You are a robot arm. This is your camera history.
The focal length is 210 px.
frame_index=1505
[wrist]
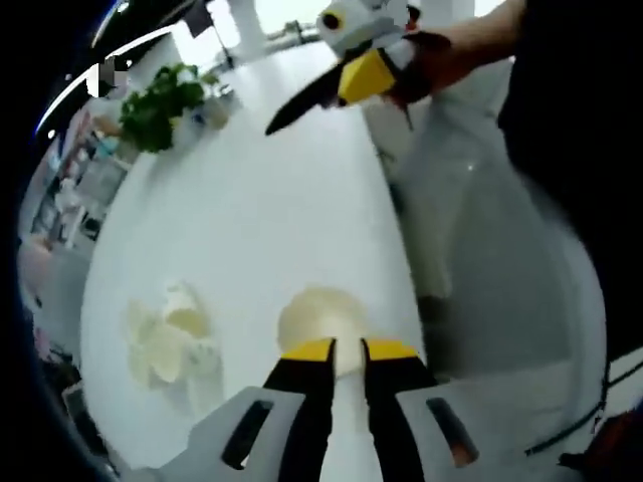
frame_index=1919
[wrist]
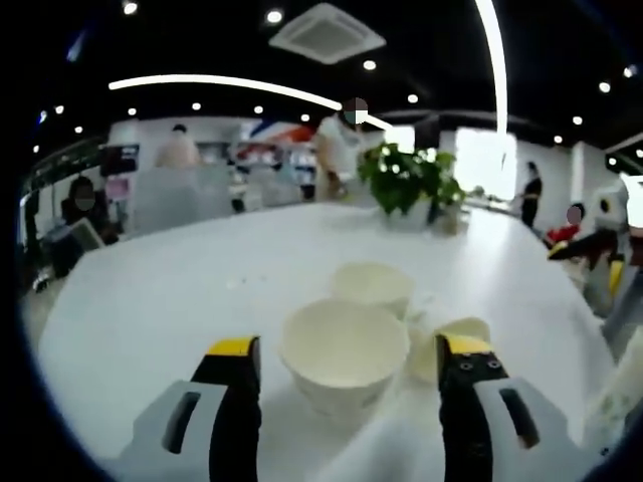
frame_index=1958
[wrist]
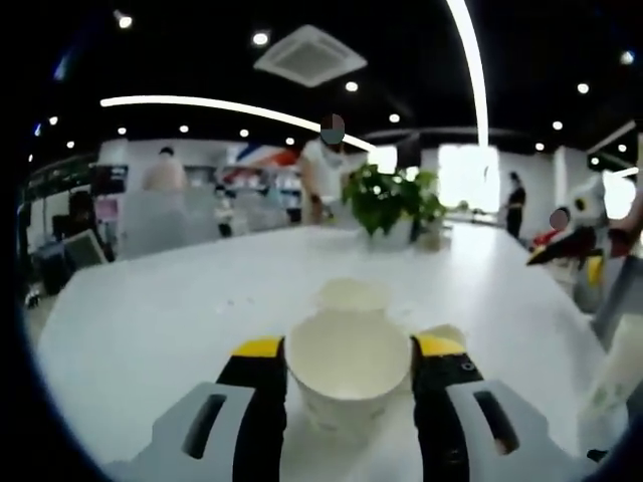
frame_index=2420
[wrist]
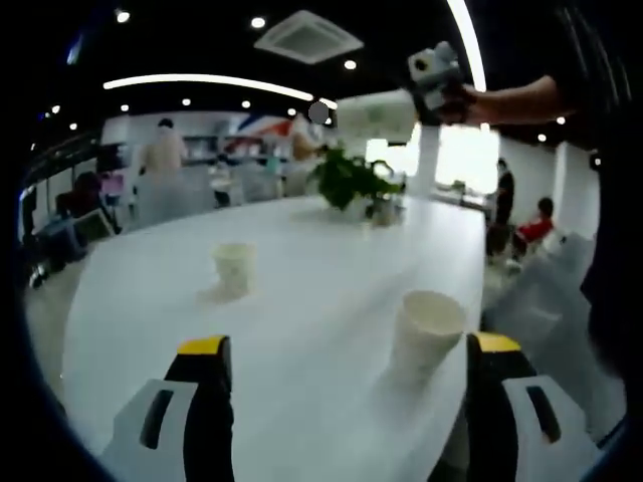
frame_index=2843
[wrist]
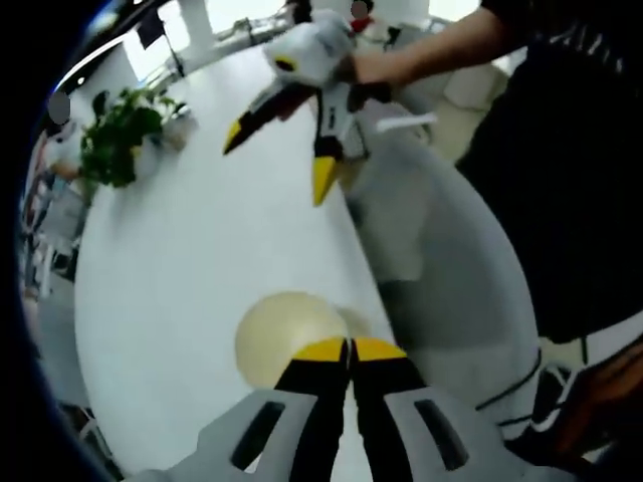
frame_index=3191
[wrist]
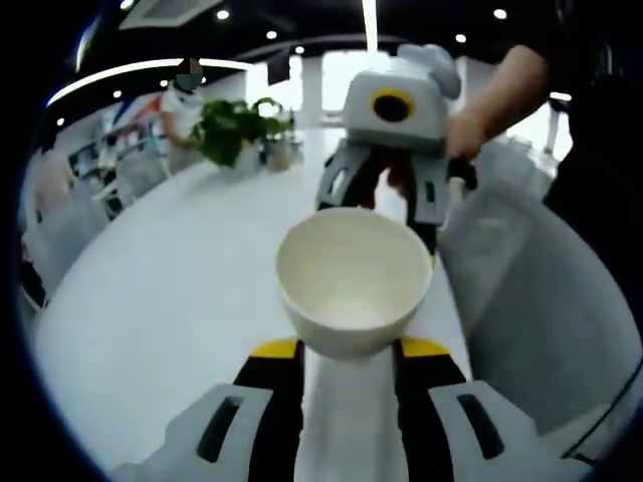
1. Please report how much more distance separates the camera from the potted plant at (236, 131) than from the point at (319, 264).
41.4 centimetres
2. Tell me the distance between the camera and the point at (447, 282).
28.2 centimetres
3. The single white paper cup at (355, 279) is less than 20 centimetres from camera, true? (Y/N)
Y
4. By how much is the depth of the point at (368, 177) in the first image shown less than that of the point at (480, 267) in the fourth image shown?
21.5 centimetres
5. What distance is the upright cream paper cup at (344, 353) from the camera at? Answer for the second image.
10.5 centimetres
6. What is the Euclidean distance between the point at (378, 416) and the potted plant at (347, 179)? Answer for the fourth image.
76.5 centimetres
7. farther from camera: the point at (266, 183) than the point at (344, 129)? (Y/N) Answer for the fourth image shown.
Y
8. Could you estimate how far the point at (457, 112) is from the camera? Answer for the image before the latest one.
159.5 centimetres
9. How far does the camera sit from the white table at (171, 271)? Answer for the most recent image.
29.6 centimetres
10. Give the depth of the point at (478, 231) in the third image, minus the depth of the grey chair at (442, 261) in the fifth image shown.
104.3 centimetres
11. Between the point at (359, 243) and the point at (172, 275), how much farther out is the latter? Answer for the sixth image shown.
16.6 centimetres
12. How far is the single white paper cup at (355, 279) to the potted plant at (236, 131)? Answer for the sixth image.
65.5 centimetres
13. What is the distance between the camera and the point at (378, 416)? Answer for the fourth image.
17.3 centimetres
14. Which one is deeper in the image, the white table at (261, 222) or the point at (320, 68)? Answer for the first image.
the point at (320, 68)
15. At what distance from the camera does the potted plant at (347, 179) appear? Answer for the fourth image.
79.8 centimetres
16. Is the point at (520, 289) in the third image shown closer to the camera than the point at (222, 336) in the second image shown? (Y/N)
N
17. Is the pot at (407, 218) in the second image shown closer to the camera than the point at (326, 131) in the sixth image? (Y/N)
Y
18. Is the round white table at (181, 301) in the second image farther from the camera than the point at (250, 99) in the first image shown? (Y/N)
N
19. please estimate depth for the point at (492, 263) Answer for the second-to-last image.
19.0 centimetres
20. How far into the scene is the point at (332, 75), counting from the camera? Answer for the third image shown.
197.5 centimetres
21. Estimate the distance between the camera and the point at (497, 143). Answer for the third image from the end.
357.0 centimetres
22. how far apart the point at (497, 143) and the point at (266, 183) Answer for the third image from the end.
496.8 centimetres
